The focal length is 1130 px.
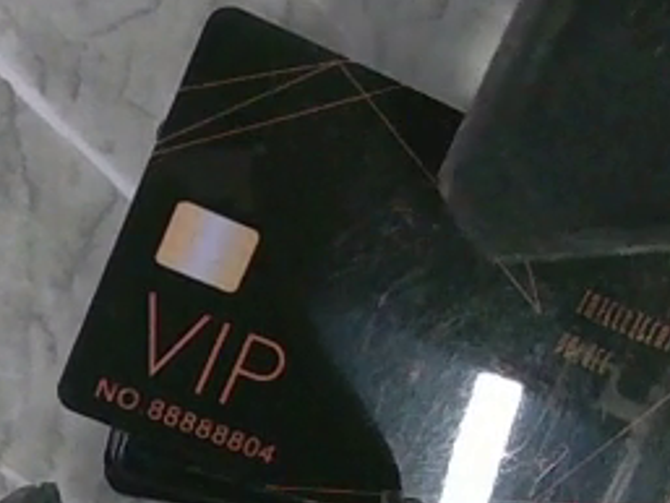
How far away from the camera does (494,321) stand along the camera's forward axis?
0.490 feet

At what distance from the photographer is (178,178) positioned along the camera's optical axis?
142 millimetres

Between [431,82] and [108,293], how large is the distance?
0.051m

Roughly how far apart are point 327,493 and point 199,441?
1.9 centimetres

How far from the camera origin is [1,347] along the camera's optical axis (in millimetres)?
151

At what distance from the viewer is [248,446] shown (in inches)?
5.80

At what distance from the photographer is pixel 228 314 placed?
0.144 meters

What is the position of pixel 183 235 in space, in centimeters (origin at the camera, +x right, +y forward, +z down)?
(-1.9, 14.2, -0.2)

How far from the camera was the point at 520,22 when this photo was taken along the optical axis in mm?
107

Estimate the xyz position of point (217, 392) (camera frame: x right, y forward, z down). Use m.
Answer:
(-0.015, 0.145, 0.019)

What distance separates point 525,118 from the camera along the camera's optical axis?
0.109 m

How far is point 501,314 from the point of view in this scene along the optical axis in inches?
5.88

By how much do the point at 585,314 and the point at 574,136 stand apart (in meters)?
0.047

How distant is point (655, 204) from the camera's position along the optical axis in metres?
0.112

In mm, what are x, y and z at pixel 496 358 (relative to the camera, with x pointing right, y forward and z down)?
(21, 150, 15)

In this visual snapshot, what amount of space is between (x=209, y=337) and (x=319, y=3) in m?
0.046

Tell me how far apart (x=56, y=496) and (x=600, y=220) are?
75 millimetres

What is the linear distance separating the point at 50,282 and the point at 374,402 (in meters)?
0.046
